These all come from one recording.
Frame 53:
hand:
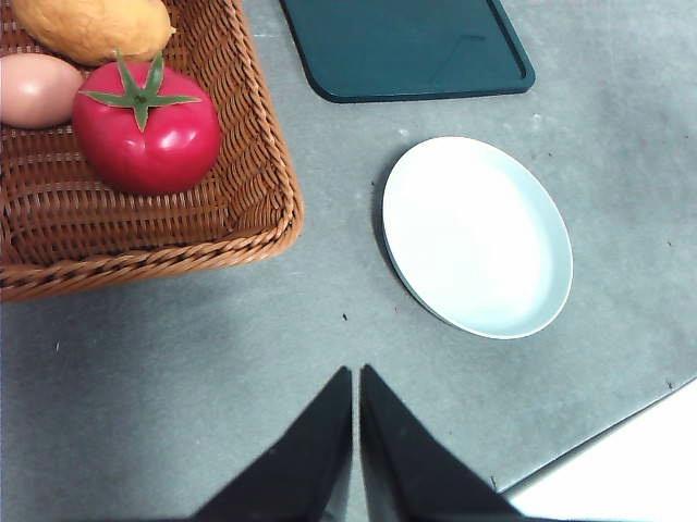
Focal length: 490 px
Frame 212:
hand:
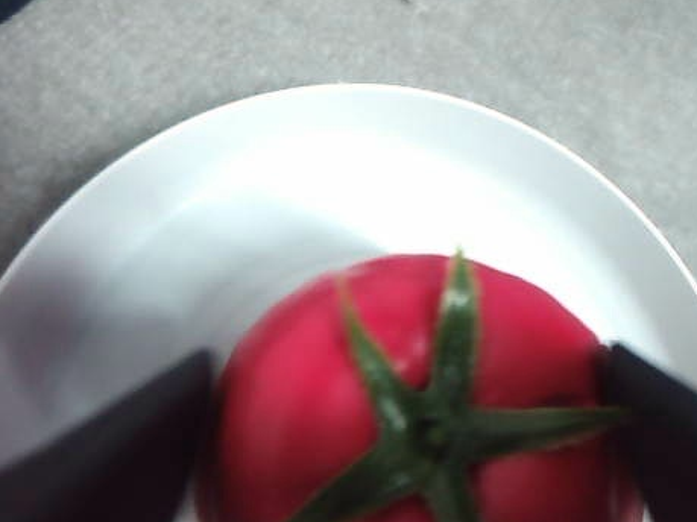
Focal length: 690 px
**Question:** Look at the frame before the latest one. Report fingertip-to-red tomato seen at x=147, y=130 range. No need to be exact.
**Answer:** 9 in

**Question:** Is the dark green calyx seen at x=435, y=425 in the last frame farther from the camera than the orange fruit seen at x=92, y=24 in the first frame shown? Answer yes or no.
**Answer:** no

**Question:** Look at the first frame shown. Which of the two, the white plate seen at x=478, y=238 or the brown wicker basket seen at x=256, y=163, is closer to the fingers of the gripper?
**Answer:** the brown wicker basket

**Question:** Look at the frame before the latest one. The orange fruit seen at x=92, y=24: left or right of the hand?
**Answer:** left

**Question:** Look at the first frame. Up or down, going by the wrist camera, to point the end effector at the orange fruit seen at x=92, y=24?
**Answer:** up

